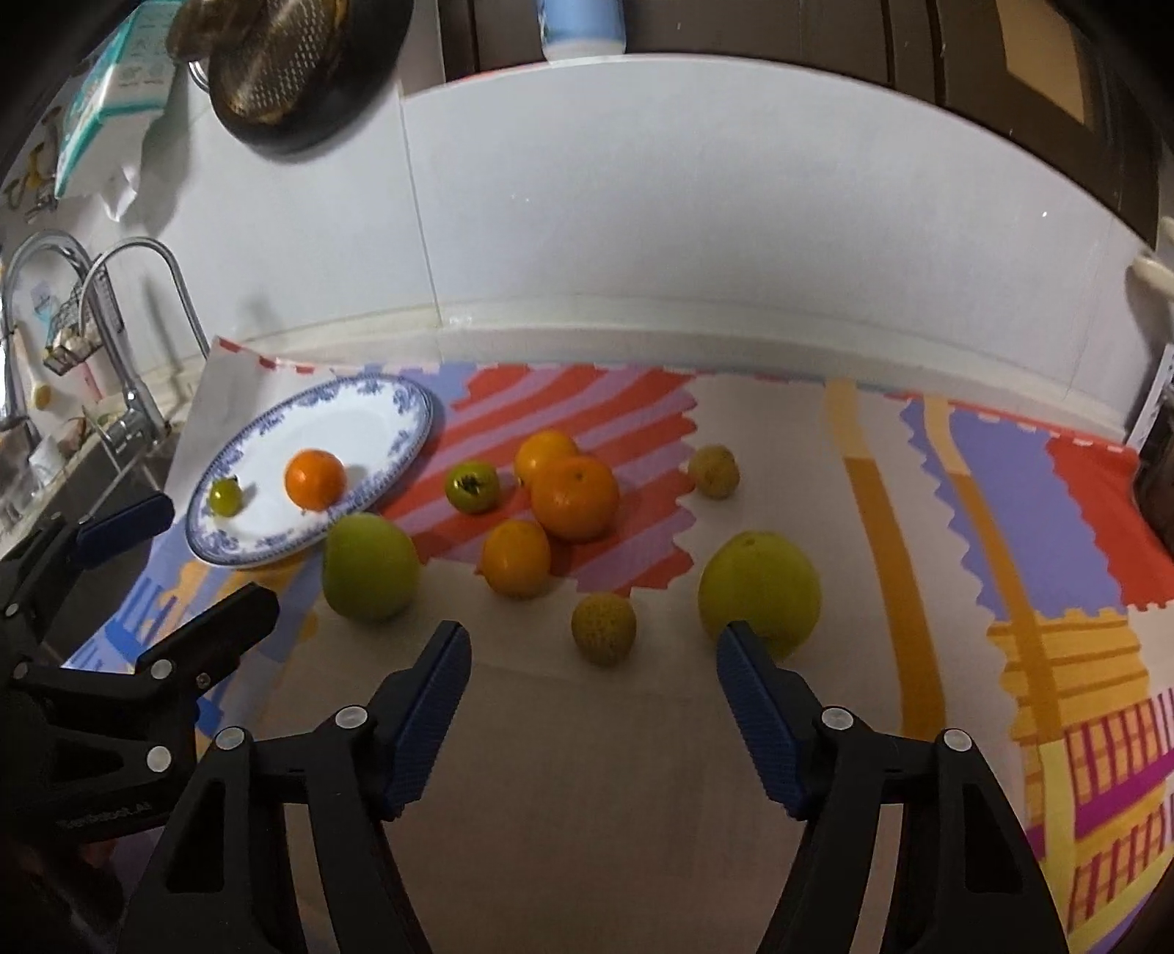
teleop here, will the orange fruit at (577,492) fit between the pads at 3 centimetres open? Return a boolean. Answer: False
Tell which is farther away: the orange fruit at (577,492) or the blue-and-white plate. Answer: blue-and-white plate
What's the distance between the blue-and-white plate at (373,422) and the orange fruit at (577,492)? [cm] Round it. Answer: 21
